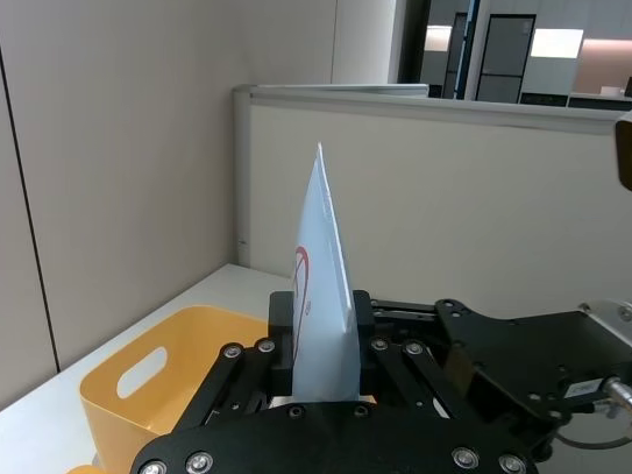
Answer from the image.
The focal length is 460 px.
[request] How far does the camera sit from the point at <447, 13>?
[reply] 331.6 centimetres
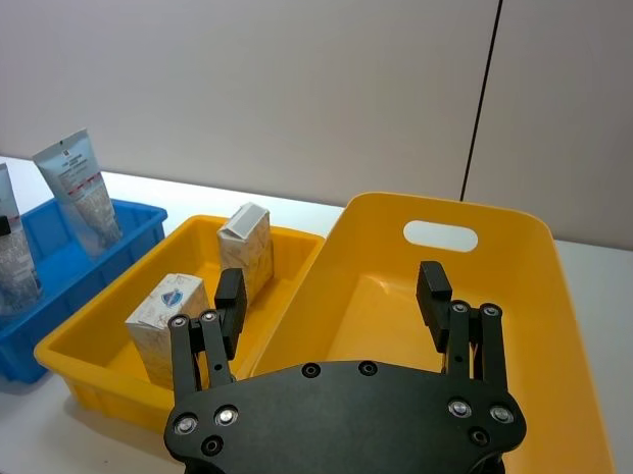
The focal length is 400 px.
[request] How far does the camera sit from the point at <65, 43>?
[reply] 63.9 centimetres
